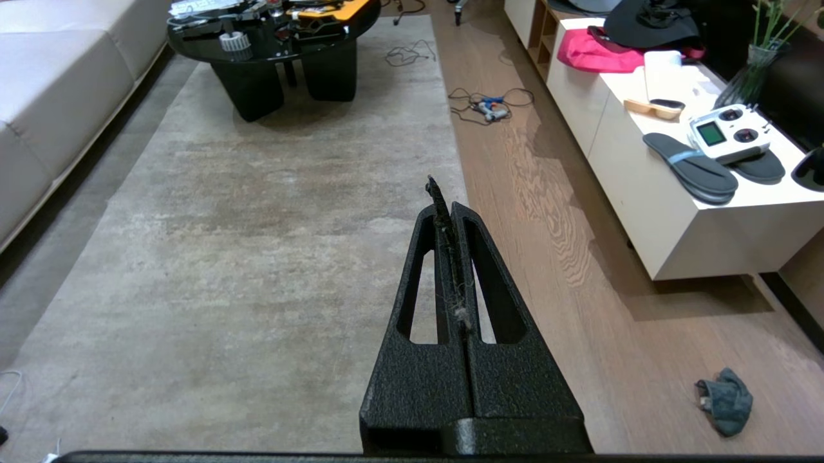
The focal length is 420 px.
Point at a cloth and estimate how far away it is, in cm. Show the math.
Position in the image: (725, 400)
Edges: (706, 415), (746, 387)
Span in pixels = √((746 - 706)² + (415 - 387)²) = 49 px
Physical span ≈ 12.4 cm
Distance from the camera = focal length · physical span / span in pixels = 420 · 12.4 / 49 = 106.3 cm
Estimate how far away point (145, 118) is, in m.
2.054
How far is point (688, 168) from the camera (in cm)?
103.6
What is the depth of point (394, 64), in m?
2.352
